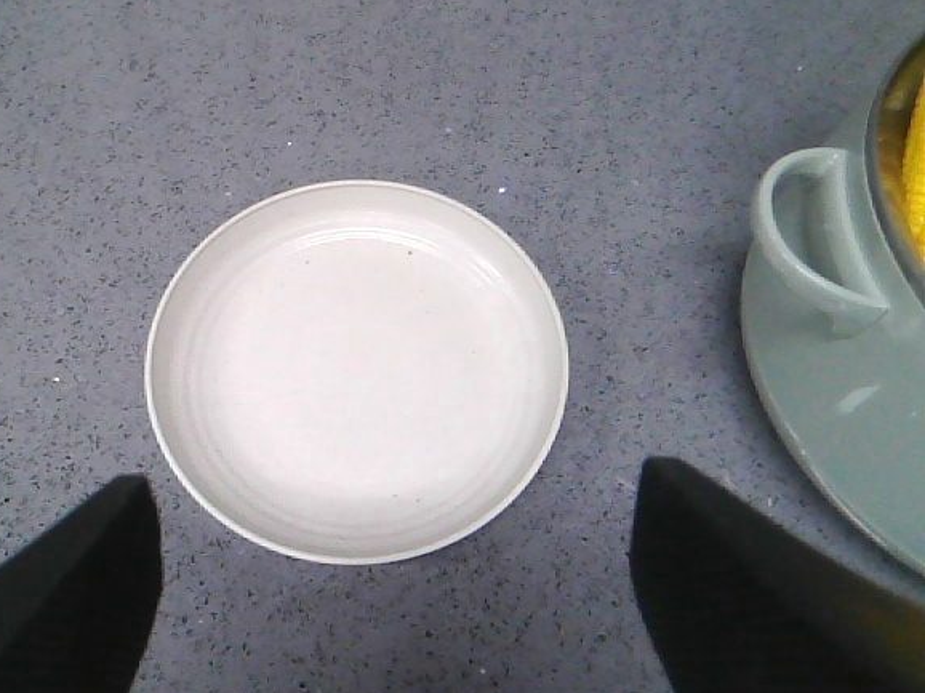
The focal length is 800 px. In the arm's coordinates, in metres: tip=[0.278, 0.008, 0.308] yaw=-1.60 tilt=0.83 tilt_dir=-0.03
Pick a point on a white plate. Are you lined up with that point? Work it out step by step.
White plate: pixel (357, 372)
Going straight down, the gripper lands at: (382, 644)
Gap right in the picture ≈ -0.014 m
Gap up in the picture ≈ 0.121 m
Picture right, in the arm's axes = (cos(yaw), sin(yaw)) = (cos(-1.60), sin(-1.60)) = (-0.029, -1.000)
Picture up, in the arm's axes = (-sin(yaw), cos(yaw)) = (1.000, -0.029)
Move = gap right × picture right + gap up × picture up = -0.014 × (-0.029, -1.000) + 0.121 × (1.000, -0.029) = (0.121, 0.010) m
New position = tip + move = (0.278, 0.008) + (0.121, 0.010) = (0.399, 0.018) m
Distance to move = √(0.121² + 0.010²) = 0.121 m
Lined up (within 0.02 m)? 0.121 ≥ 0.02, so no
